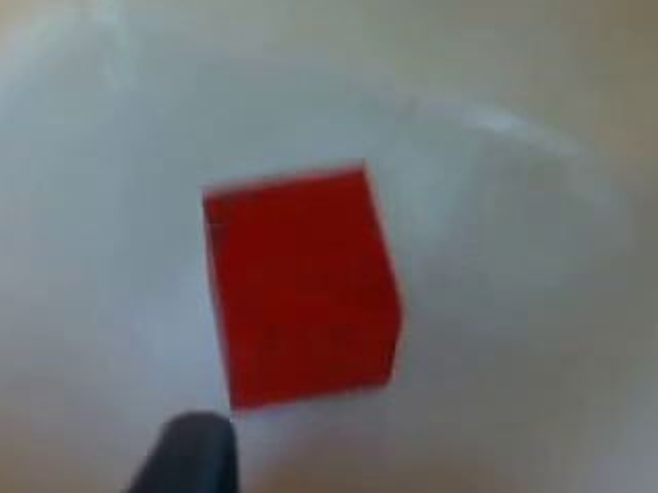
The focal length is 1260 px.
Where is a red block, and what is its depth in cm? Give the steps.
Location: (307, 305)
Opposite edges: (216, 302), (392, 273)
Apparent size = √((392 − 216)² + (302 − 273)²) = 178 px
Physical size ≈ 4.9 cm
Distance = focal length × physical size ÷ apparent size = 1260 × 4.9 ÷ 178 = 34.7 cm
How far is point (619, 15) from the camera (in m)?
0.395
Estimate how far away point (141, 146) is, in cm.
45.3
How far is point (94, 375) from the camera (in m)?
0.407
